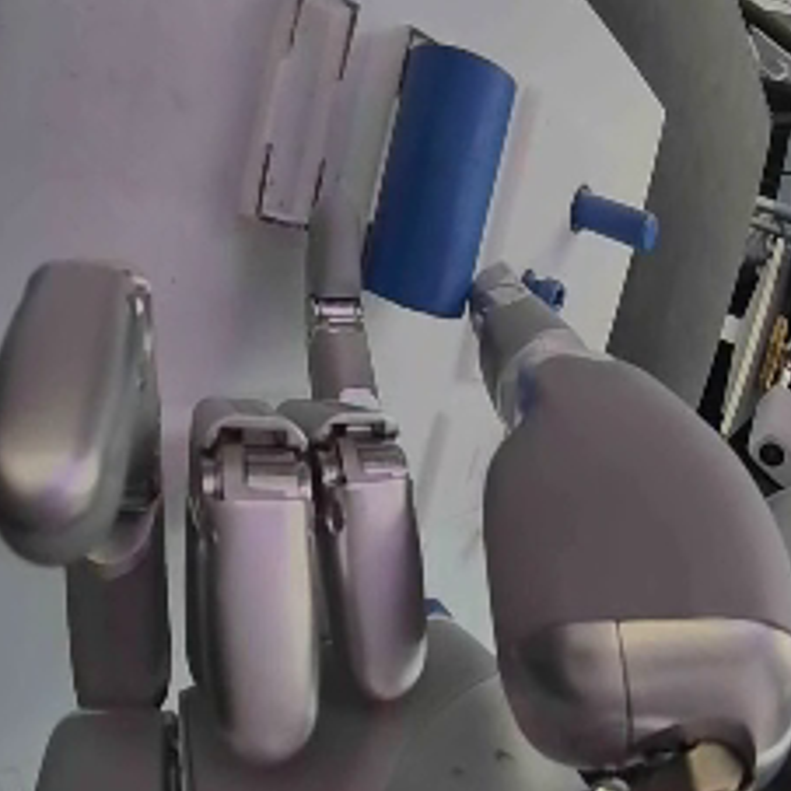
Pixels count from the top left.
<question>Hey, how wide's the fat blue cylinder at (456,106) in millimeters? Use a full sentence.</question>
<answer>The fat blue cylinder at (456,106) is roughly 29 mm across.</answer>
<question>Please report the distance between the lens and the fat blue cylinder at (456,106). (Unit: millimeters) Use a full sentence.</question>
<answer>In camera coordinates, the fat blue cylinder at (456,106) has a depth of 121 mm.</answer>
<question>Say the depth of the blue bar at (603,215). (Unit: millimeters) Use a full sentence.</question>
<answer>Measured from the camera, the blue bar at (603,215) is 219 mm away.</answer>
